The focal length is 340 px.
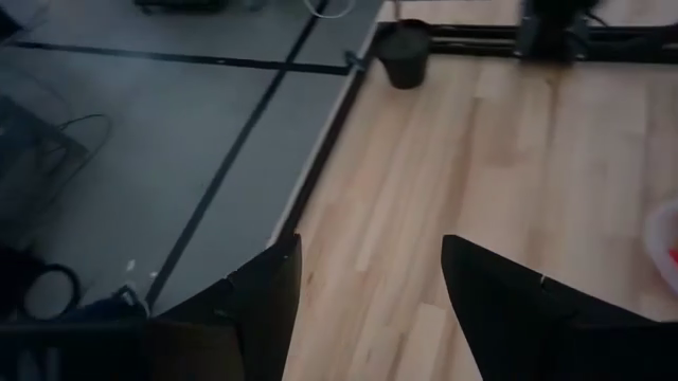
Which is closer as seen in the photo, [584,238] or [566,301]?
[566,301]

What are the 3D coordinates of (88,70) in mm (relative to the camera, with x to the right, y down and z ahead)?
(-2240, -1094, 3000)

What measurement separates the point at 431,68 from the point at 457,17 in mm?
167

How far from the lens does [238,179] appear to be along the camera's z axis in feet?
6.38

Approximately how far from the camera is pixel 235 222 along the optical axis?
180.2cm

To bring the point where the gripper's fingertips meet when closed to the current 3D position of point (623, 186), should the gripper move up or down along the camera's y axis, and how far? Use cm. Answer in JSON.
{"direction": "up", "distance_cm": 3.0}

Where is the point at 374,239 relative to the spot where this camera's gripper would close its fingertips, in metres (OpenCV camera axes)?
(0.047, 0.061, 0.490)

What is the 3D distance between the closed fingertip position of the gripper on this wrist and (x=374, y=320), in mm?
463

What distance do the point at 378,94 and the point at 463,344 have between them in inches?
20.73

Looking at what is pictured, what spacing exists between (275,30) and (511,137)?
2.44 metres

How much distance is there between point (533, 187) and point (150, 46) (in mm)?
3390

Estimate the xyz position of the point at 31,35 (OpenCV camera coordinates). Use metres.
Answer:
(-3.374, -1.724, 3.697)

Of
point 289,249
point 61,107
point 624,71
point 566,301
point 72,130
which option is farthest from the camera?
point 61,107

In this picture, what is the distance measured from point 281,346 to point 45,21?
17.667ft

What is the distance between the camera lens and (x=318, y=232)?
634mm

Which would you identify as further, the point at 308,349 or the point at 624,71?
the point at 624,71

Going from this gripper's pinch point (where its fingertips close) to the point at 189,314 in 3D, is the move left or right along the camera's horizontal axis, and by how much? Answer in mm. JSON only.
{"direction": "left", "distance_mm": 36}

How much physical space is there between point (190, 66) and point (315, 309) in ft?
8.68

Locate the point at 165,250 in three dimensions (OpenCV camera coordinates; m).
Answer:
(-0.935, 0.300, 1.814)

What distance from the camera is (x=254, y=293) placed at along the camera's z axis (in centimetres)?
6.7

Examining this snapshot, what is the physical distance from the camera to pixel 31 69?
3273 millimetres

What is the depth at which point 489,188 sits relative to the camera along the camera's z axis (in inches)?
23.29

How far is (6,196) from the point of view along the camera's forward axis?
2.36m

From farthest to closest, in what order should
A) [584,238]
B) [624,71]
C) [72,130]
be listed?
[72,130]
[624,71]
[584,238]

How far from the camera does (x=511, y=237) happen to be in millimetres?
542

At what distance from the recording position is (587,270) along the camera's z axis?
492 mm

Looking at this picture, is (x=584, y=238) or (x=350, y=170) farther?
(x=350, y=170)
